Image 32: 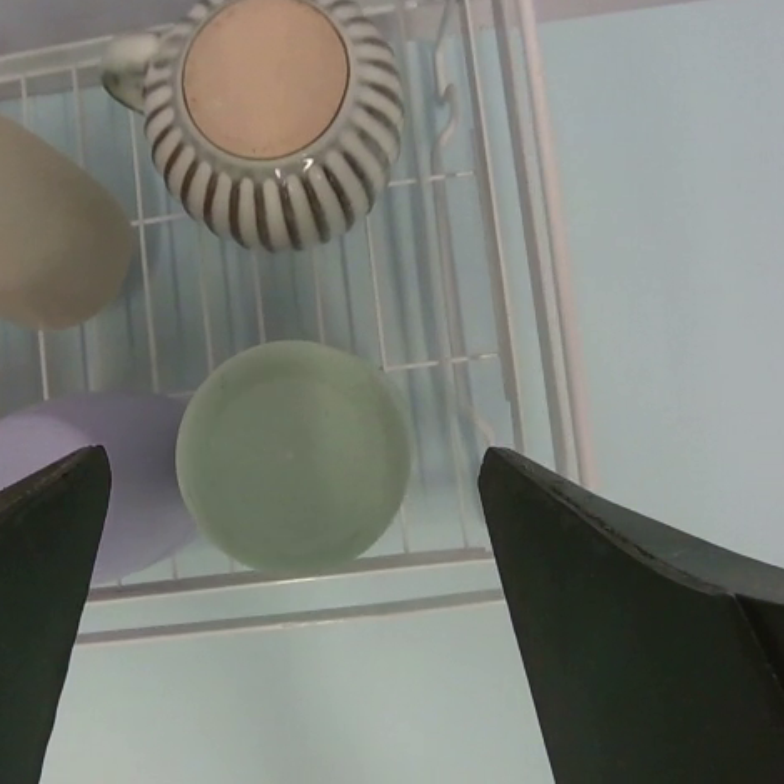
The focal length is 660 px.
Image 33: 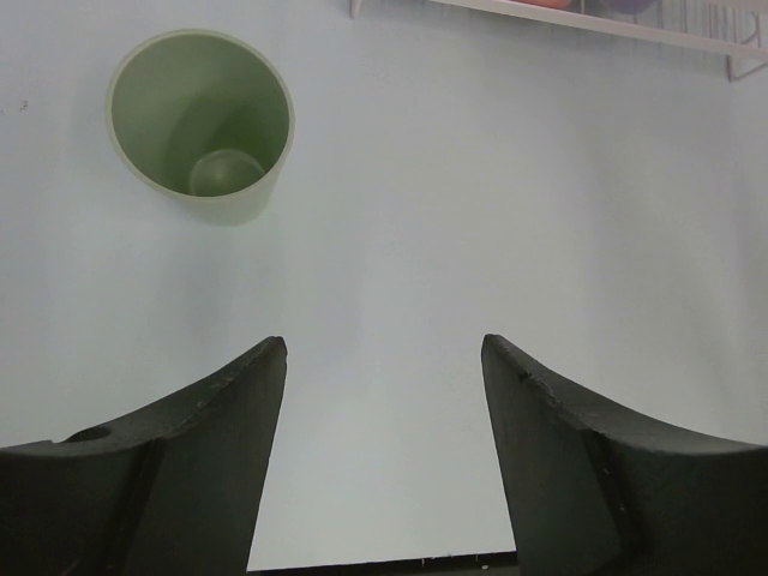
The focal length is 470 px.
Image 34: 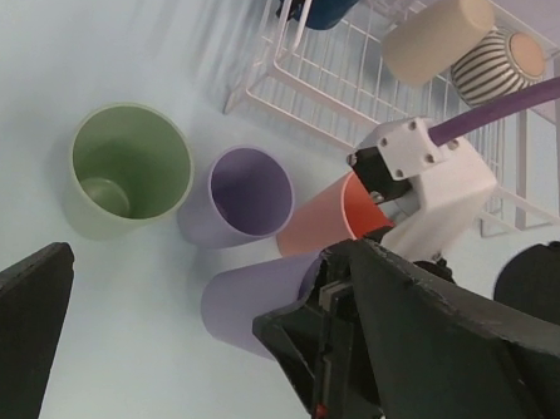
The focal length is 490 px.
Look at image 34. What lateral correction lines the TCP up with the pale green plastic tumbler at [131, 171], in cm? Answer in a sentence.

The off-center distance of the pale green plastic tumbler at [131, 171] from the gripper centerline is 7.2 cm to the left.

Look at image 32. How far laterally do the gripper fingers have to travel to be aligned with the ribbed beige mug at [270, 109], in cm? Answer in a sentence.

I need to move sideways to line up with the ribbed beige mug at [270, 109], and the move is 0.8 cm to the left.

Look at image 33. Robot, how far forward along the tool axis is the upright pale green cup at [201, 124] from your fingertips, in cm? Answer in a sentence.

For the fingertips to be even with the upright pale green cup at [201, 124], the arm must advance 19.9 cm.

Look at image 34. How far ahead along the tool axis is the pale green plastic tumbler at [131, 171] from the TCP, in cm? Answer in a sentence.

The remaining forward travel before the fingers are even with the pale green plastic tumbler at [131, 171] is 20.9 cm.

